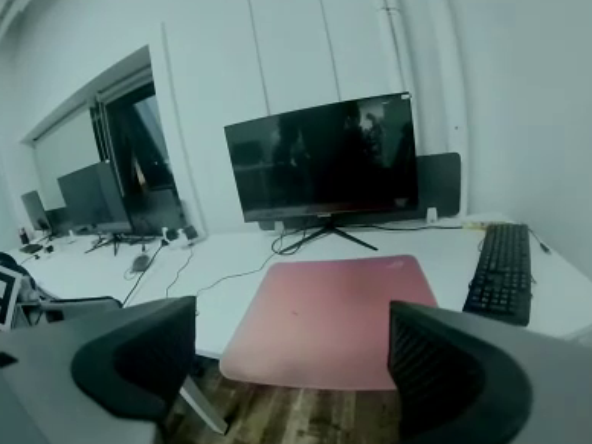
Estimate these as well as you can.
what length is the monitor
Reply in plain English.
Looks like 61.5 cm.
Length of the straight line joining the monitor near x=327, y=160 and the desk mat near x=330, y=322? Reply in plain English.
roughly 47.2 cm
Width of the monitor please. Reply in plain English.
Around 36.2 cm across.
